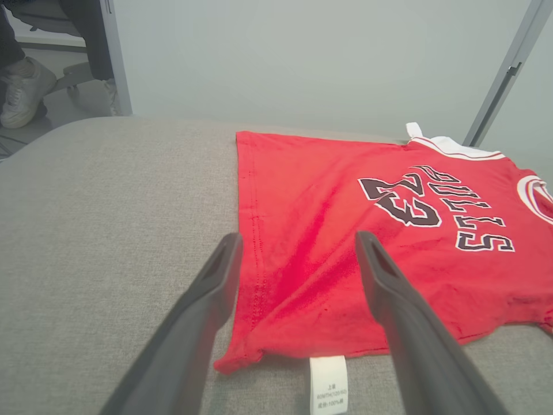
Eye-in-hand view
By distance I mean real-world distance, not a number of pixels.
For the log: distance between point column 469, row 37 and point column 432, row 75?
About 4.6 inches

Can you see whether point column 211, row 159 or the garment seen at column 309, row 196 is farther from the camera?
Point column 211, row 159

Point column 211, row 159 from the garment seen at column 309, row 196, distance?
About 5.2 inches

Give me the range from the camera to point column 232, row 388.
About 6.6 inches

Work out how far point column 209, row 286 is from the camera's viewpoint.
About 3.2 inches

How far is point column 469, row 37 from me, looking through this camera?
About 25.5 inches

